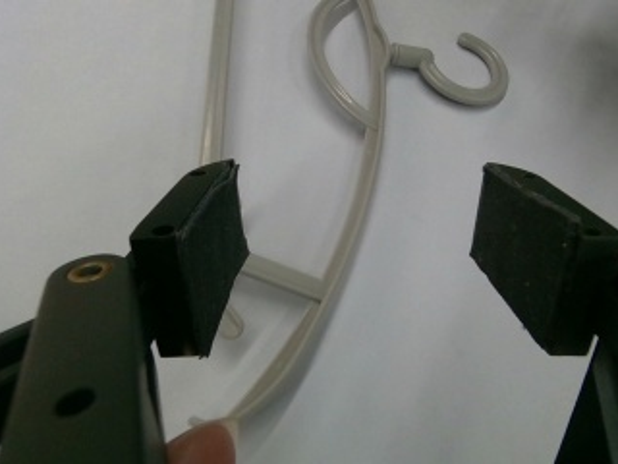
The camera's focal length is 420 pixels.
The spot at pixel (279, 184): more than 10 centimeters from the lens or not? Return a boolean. true
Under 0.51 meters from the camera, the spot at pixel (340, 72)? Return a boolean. true
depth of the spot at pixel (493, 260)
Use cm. about 10.5 centimeters
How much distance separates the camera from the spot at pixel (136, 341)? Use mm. about 62 millimeters
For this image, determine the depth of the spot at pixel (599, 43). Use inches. about 11.7 inches
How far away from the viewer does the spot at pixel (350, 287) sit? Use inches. about 7.9 inches
